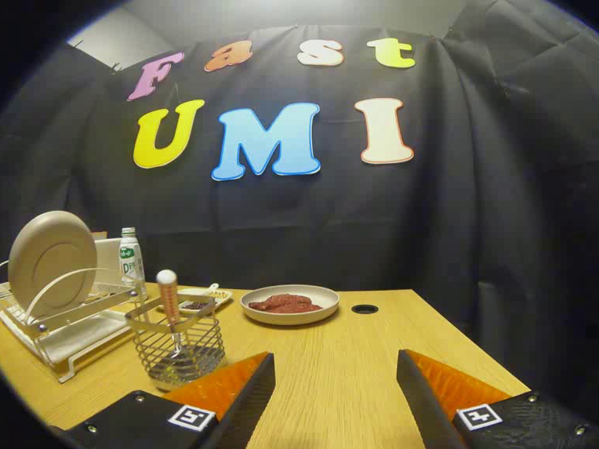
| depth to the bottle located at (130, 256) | 517 mm |
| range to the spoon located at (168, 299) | 169 mm |
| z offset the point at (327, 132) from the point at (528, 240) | 293 mm |
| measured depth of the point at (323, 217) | 743 mm |
